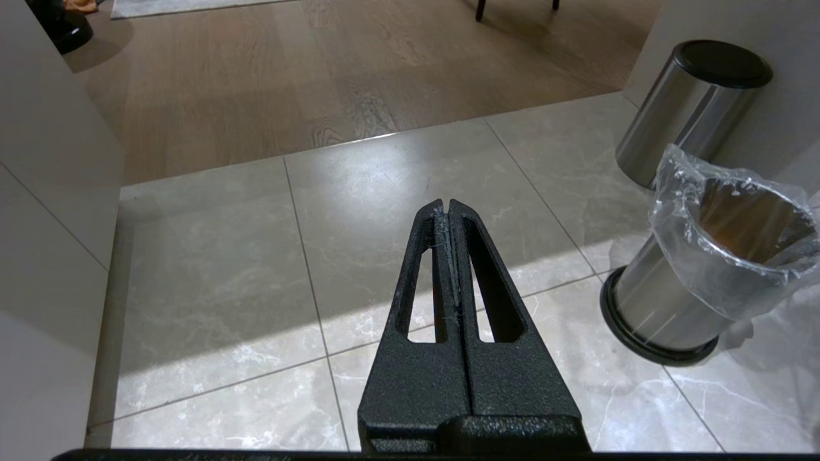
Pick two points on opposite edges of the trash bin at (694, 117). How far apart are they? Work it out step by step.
Physical span: about 21.0 cm
Edge pixels: (653, 86), (724, 140)
Span in pixels = sqrt((724 - 653)^2 + (140 - 86)^2) = 89 px
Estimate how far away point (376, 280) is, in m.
0.908
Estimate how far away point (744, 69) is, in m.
0.901
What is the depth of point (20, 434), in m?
0.503
